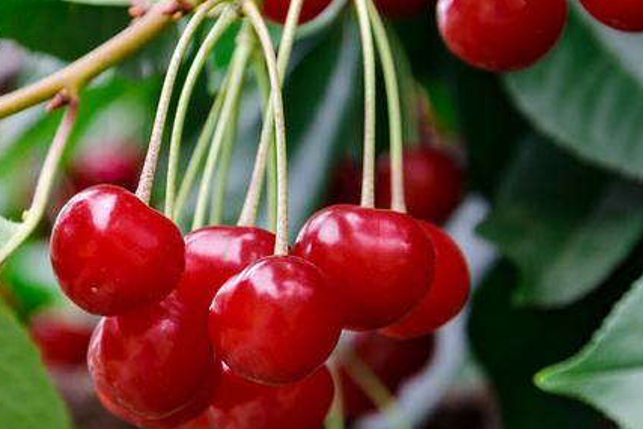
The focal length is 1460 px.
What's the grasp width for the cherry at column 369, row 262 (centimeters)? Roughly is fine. 2 cm.
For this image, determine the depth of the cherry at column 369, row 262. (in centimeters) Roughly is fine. 20 cm.
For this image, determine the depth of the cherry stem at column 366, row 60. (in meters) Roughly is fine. 0.22 m.
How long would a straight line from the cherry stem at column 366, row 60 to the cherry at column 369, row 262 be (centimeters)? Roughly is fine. 3 cm.
